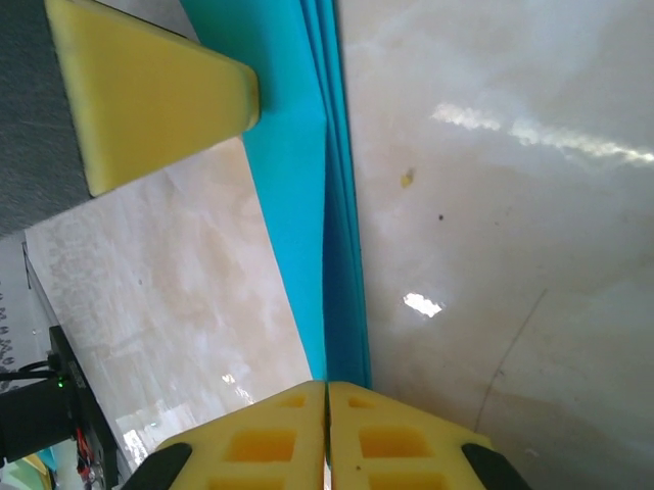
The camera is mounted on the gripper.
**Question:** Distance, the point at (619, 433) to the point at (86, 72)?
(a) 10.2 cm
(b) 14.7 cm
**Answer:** (a) 10.2 cm

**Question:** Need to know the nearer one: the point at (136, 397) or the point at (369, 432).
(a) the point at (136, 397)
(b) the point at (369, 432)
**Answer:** (b) the point at (369, 432)

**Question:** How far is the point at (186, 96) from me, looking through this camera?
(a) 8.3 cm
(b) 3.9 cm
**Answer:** (a) 8.3 cm

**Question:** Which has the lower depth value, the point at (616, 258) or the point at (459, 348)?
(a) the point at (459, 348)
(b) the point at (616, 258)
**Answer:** (b) the point at (616, 258)

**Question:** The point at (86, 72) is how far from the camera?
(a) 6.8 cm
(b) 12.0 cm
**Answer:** (a) 6.8 cm

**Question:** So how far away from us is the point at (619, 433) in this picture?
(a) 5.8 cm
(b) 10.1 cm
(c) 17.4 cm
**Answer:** (a) 5.8 cm

